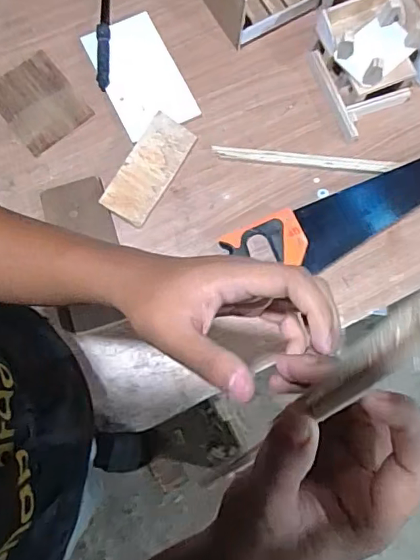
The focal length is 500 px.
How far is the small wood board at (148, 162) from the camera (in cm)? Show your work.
Edge pixels: (180, 123), (118, 216)
True size ≈ 17.4 cm
Apparent size = sqrt((180 - 118)^2 + (216 - 123)^2) = 112 px
Depth = focal length * true size / apparent size = 500 * 17.4 / 112 = 77.7 cm
